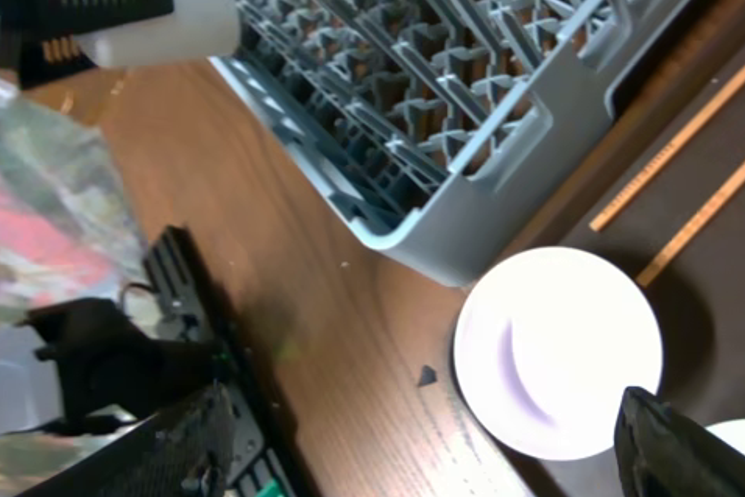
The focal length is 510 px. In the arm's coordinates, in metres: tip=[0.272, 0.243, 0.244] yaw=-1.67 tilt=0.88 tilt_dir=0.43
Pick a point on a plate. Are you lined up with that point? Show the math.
Plate: at (558, 337)
Spot straight below the gripper: (640, 412)
Gap right in the picture ≈ -0.044 m
Gap up in the picture ≈ 0.046 m
Picture right, in the arm's axes = (cos(yaw), sin(yaw)) = (cos(-1.67), sin(-1.67)) = (-0.099, -0.995)
Picture up, in the arm's axes = (-sin(yaw), cos(yaw)) = (0.995, -0.099)
Move = gap right * picture right + gap up * picture up = -0.044 * (-0.099, -0.995) + 0.046 * (0.995, -0.099) = (0.050, 0.039) m
New position = tip + move = (0.272, 0.243) + (0.050, 0.039) = (0.322, 0.282) m
Distance to move = sqrt(0.050^2 + 0.039^2) = 0.063 m
Lined up (within 0.02 m)? 0.063 >= 0.02, so no
